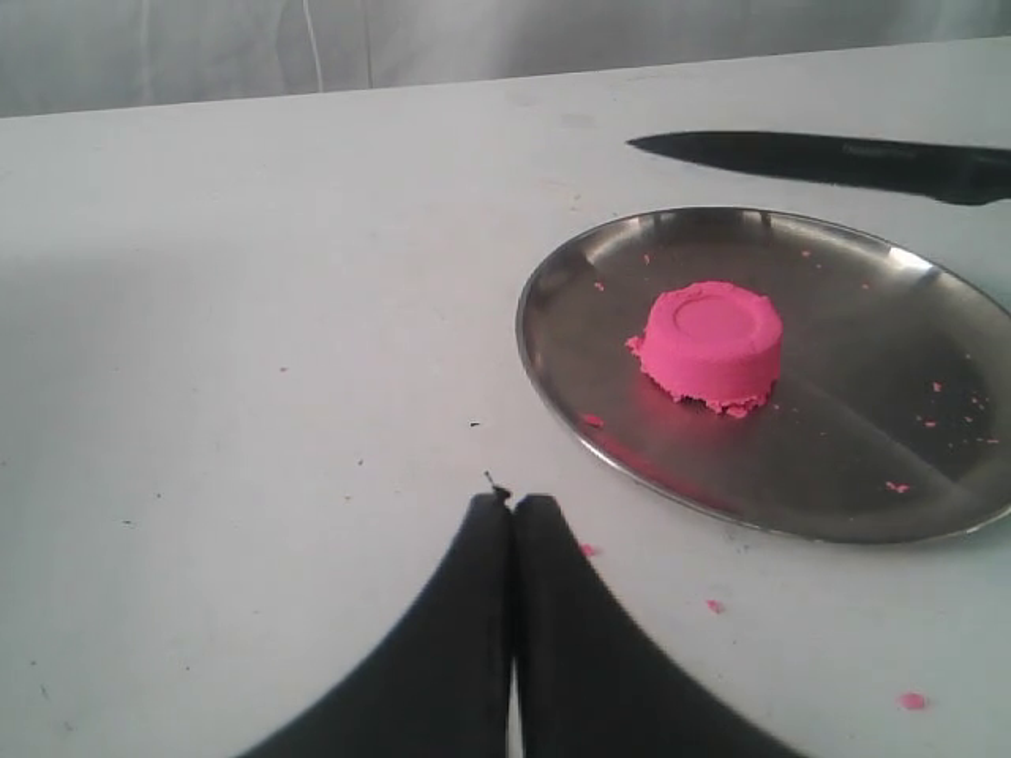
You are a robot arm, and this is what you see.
Input: Is the width of the pink dough at 711,343 above 130 mm? (Y/N)
Output: N
Input: How far from the plate at 879,441 is the pink dough at 711,343? (Unit: millimetres) No need to be exact.
Output: About 85 mm.
Input: Which of the plate and the knife is at the front, depth-wise?
Output: Looks like the plate.
Input: The pink dough at 711,343 is how far from the camera? (Unit: millimetres) No need to be exact.
Output: Roughly 363 mm from the viewpoint.
